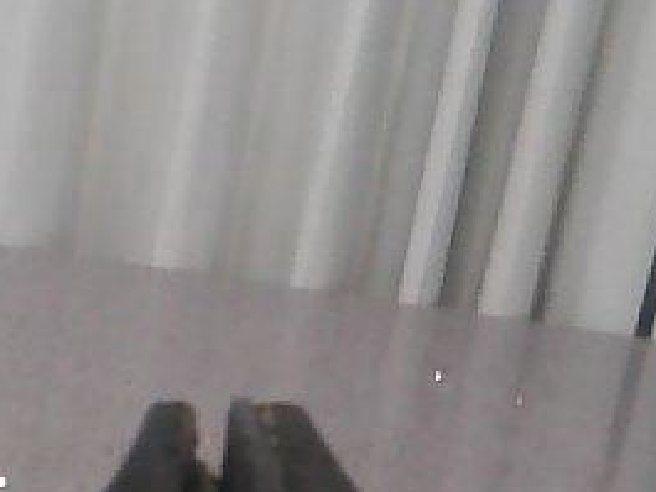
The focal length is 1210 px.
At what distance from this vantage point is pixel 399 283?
4.005 feet

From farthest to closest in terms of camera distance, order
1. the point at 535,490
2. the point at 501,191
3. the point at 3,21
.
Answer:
1. the point at 501,191
2. the point at 3,21
3. the point at 535,490

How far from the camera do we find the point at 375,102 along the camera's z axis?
46.10 inches

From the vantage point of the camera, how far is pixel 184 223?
46.10 inches

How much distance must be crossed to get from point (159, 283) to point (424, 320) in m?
0.254

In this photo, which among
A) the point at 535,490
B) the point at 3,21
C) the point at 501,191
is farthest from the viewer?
the point at 501,191

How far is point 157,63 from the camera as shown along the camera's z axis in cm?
114.6

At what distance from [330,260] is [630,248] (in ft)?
0.976

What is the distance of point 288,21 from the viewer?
115.2cm

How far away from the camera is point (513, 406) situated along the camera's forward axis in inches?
38.08

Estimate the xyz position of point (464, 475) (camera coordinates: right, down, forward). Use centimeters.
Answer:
(8.9, 15.2, 81.9)

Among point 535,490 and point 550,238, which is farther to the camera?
point 550,238

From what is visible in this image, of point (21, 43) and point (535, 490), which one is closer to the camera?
point (535, 490)

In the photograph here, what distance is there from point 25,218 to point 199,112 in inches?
7.71

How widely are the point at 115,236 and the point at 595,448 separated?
1.682ft

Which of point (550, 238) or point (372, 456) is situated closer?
point (372, 456)

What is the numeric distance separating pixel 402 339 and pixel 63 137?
372 millimetres

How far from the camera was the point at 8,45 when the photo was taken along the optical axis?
43.39 inches

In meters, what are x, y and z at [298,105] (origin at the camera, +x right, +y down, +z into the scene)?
(-0.029, -0.136, 1.169)

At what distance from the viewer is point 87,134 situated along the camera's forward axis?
3.804ft

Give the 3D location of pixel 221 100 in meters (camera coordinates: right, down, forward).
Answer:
(-0.101, -0.139, 1.149)

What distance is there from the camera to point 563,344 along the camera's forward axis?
116.8cm

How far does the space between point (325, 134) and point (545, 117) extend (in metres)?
0.214
